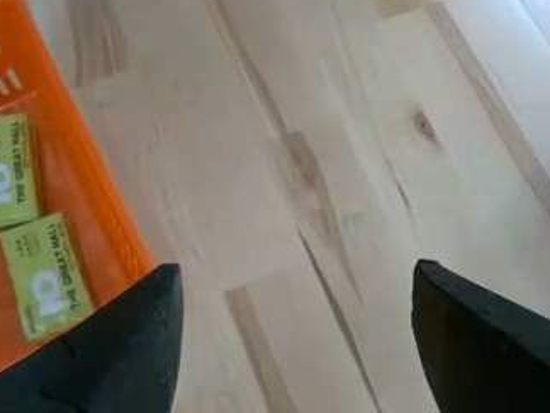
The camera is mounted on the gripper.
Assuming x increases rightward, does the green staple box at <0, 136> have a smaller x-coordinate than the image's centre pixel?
yes
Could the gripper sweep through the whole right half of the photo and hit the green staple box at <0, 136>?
no
